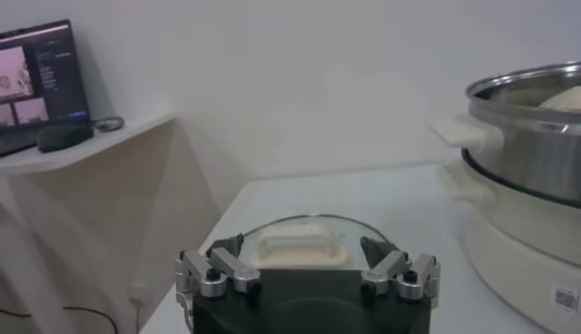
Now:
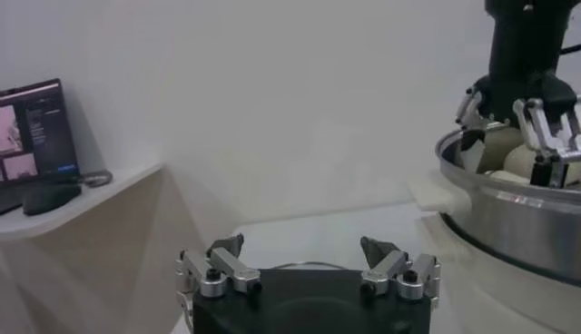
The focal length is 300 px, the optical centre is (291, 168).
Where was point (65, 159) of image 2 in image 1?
[76, 105]
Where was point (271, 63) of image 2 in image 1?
[290, 12]
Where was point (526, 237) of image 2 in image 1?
[563, 169]
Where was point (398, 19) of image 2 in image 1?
out of view
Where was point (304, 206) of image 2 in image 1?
[315, 164]
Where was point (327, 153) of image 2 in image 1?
[342, 111]
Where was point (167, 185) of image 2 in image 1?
[178, 137]
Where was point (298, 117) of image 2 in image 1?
[314, 71]
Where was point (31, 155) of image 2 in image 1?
[41, 99]
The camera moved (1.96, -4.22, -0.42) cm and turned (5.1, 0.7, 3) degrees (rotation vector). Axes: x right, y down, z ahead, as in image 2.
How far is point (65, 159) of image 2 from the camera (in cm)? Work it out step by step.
Same point in image 1: (76, 105)
Lens distortion: small
Without the rotation = (76, 105) rotated by (-5.1, -0.7, -3) degrees = (71, 143)
Parallax in y = 143 - 159 = -16 px
Pixels from centre = 143 - 168 = -25 px
Depth = (focal length · move down - pixels from centre · move ahead) / parallax = (300 · (-4.22) - (-25) · (-0.42)) / (-16) = (-1266 - 10.5) / (-16) = -1276.5 / (-16) = 79.8 cm
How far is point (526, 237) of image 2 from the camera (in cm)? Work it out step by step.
Same point in image 1: (563, 169)
Lens distortion: small
Without the rotation = (563, 169) rotated by (-5.1, -0.7, -3) degrees = (557, 182)
Parallax in y = 182 - 237 = -55 px
Pixels from centre = 182 - 168 = 14 px
Depth = (focal length · move down - pixels from centre · move ahead) / parallax = (300 · (-4.22) - 14 · (-0.42)) / (-55) = (-1266 - (-5.88)) / (-55) = -1260.12 / (-55) = 22.9 cm
